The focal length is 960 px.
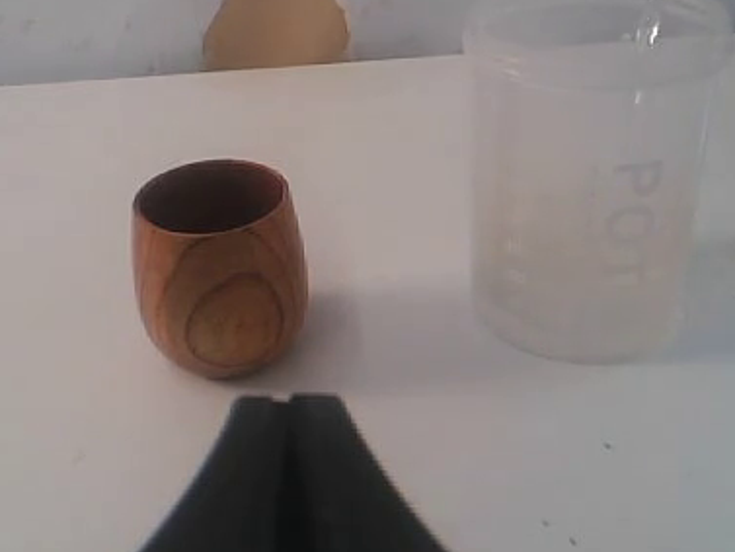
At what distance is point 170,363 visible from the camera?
41.8 cm

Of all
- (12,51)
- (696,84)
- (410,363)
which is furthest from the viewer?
(12,51)

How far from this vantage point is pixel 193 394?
402 millimetres

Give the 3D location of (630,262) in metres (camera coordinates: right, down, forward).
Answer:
(0.103, -0.006, 0.395)

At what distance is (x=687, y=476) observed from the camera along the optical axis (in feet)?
1.201

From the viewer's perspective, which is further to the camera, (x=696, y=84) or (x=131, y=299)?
(x=131, y=299)

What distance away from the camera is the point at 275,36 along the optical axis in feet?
2.336

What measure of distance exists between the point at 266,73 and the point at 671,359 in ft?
1.275

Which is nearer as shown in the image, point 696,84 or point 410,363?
point 696,84

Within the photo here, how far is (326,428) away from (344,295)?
0.354 meters

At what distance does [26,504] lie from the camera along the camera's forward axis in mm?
353

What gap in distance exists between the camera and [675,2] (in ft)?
1.313

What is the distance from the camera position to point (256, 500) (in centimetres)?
9.0

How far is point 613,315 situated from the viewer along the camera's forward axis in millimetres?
408

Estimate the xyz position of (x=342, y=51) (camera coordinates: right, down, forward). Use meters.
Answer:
(-0.019, -0.171, 0.725)

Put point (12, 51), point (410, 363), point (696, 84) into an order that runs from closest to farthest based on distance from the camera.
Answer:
point (696, 84)
point (410, 363)
point (12, 51)

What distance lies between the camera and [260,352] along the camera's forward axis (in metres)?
0.395

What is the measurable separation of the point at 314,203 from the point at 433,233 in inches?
2.85

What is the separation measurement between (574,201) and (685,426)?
0.095 m

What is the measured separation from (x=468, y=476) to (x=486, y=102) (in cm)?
14.3

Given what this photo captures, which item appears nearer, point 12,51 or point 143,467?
point 143,467

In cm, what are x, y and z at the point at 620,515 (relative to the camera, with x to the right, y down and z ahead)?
(8.6, 8.1, 35.2)

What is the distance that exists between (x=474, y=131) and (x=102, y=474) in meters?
0.201
